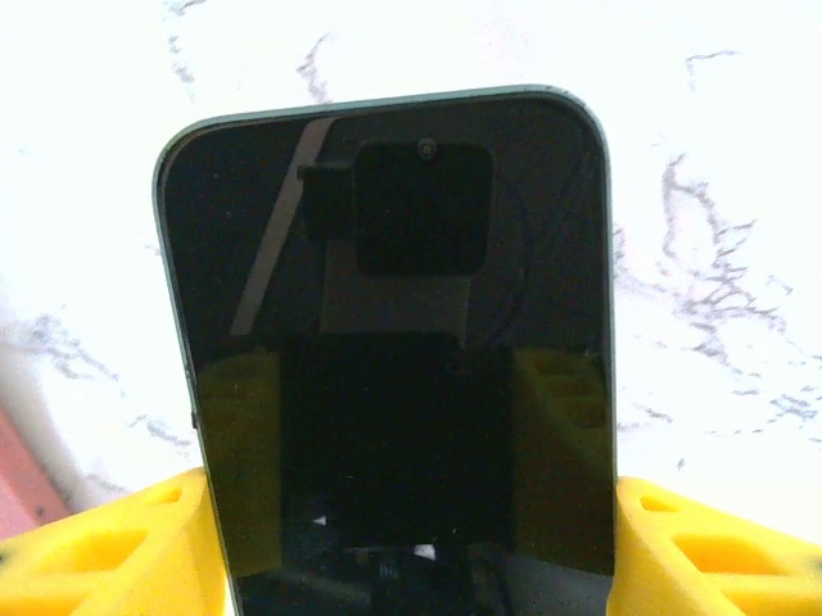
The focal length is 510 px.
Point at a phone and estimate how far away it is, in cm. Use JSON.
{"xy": [389, 266], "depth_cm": 7.9}
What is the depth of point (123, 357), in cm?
14.1
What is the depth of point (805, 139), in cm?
13.7
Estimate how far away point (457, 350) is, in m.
0.08
